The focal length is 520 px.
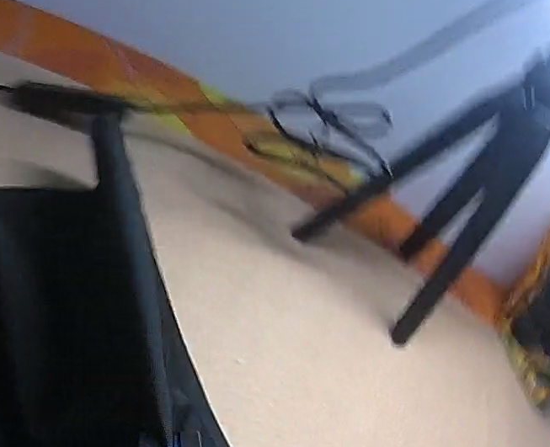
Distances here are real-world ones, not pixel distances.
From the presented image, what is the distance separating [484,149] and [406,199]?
147 millimetres

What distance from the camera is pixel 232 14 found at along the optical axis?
0.347 metres

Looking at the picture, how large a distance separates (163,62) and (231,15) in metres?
0.064

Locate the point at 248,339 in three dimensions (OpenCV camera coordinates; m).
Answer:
(-0.012, 0.053, 0.235)

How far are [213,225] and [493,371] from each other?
230mm

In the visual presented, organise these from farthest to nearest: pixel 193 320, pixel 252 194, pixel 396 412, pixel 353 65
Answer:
pixel 353 65, pixel 252 194, pixel 396 412, pixel 193 320

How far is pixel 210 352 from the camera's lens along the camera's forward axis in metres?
0.219

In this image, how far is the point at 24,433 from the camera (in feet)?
0.480

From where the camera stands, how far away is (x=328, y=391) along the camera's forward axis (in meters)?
0.242

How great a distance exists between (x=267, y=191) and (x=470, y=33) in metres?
0.184

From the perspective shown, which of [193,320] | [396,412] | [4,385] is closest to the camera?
[4,385]

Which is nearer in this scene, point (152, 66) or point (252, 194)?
point (252, 194)

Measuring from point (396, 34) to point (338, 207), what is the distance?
0.137 meters

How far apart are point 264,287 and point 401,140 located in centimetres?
18.8

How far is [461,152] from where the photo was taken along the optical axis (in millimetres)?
381

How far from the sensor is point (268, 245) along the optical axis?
0.288m

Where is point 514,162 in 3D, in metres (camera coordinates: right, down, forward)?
(0.129, -0.037, 0.257)

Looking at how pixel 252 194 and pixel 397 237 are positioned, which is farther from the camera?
pixel 397 237

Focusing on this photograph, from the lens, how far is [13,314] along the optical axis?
16.1 cm

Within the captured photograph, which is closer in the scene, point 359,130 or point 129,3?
point 359,130

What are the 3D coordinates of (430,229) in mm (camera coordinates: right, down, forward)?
(108, 1, 348)

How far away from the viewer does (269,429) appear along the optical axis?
20.9 centimetres

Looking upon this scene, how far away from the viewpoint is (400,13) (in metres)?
0.330
